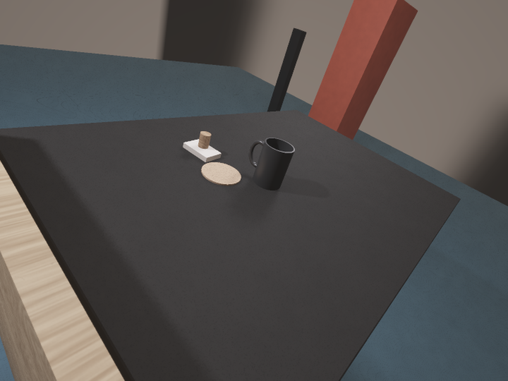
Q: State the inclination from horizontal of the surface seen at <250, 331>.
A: 0 deg.
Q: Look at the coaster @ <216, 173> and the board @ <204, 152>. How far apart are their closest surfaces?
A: 9 mm.
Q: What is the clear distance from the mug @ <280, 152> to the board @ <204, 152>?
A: 76 mm.
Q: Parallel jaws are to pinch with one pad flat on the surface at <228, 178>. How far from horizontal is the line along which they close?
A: 90 deg.
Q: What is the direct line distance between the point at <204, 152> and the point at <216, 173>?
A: 83 mm.
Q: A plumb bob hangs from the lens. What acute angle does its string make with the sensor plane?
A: 32 deg.
